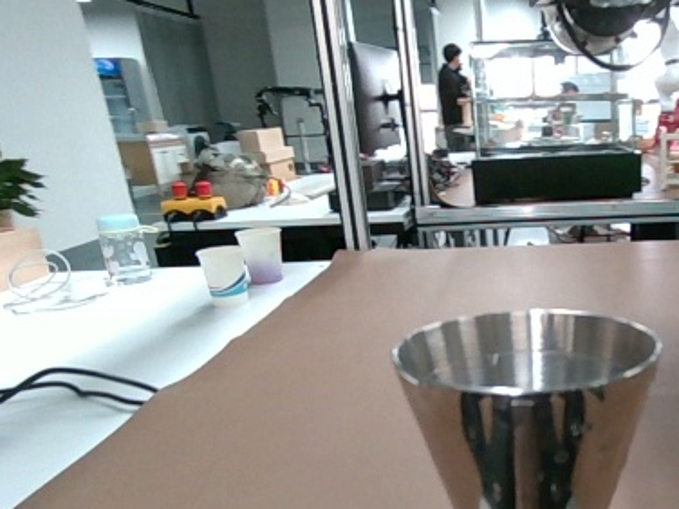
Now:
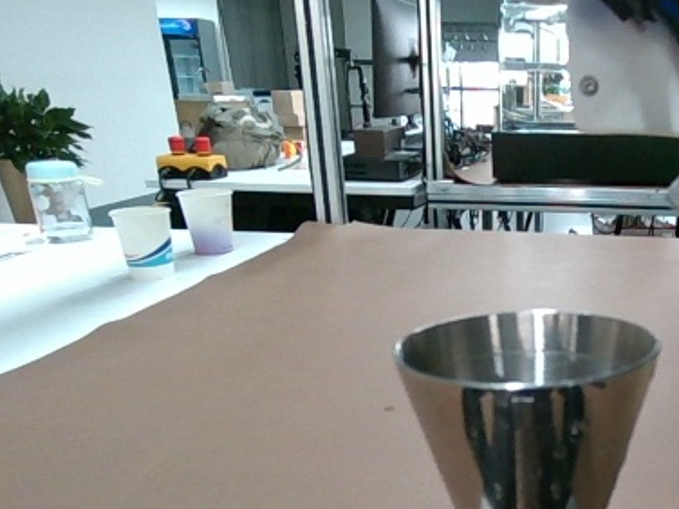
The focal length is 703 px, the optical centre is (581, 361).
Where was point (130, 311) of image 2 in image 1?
[237, 331]
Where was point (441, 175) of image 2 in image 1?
[428, 201]
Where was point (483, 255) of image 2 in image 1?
[493, 269]
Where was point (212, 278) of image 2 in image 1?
[287, 301]
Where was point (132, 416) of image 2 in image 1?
[306, 396]
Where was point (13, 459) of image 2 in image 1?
[246, 426]
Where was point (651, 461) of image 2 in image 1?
out of view
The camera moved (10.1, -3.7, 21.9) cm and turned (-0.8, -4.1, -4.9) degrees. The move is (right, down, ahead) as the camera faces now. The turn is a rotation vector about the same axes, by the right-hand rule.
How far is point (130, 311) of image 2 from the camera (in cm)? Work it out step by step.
Match in image 1: (237, 331)
Lens distortion: small
Corrected for the turn = (237, 331) rotated by (0.8, 4.1, 4.9) degrees = (301, 296)
Disparity in x = 301 − 130 = 171 px
Pixels from centre = 301 − 581 = -280 px
Depth = (focal length × move right − pixels from centre × move ahead) ÷ disparity = (703 × 10.1 − (-280) × 21.9) ÷ 171 = (7100.3 − (-6132)) ÷ 171 = 13232.3 ÷ 171 = 77.4 cm
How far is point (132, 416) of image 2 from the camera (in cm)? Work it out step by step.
Match in image 1: (306, 396)
Lens distortion: small
Corrected for the turn = (306, 396) rotated by (0.8, 4.1, 4.9) degrees = (361, 365)
Disparity in x = 361 − 132 = 229 px
Pixels from centre = 361 − 581 = -220 px
Depth = (focal length × move right − pixels from centre × move ahead) ÷ disparity = (703 × 10.1 − (-220) × 21.9) ÷ 229 = (7100.3 − (-4818)) ÷ 229 = 11918.3 ÷ 229 = 52.0 cm
